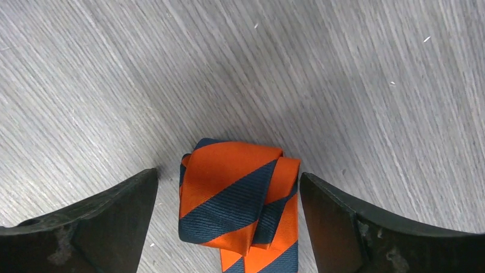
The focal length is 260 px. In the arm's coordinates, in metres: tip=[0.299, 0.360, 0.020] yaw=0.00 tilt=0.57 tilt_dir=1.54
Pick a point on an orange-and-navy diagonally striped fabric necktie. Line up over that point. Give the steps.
Orange-and-navy diagonally striped fabric necktie: pixel (238, 211)
Going straight down, the gripper lands at: (226, 175)
Error right in the image ≈ 0.005 m
Error up in the image ≈ -0.001 m
Image right, in the arm's axes = (cos(yaw), sin(yaw)) = (cos(0.00), sin(0.00)) = (1.000, 0.000)
Image up, in the arm's axes = (-sin(yaw), cos(yaw)) = (0.000, 1.000)
Move = error right · image right + error up · image up = 0.005 · (1.000, 0.000) + (-0.001) · (0.000, 1.000) = (0.005, -0.001) m
New position = tip + move = (0.299, 0.360) + (0.005, -0.001) = (0.304, 0.359) m
Length of the move = √(0.005² + (-0.001)²) = 0.005 m
Lined up already (within 0.02 m)? 0.005 < 0.02, so yes
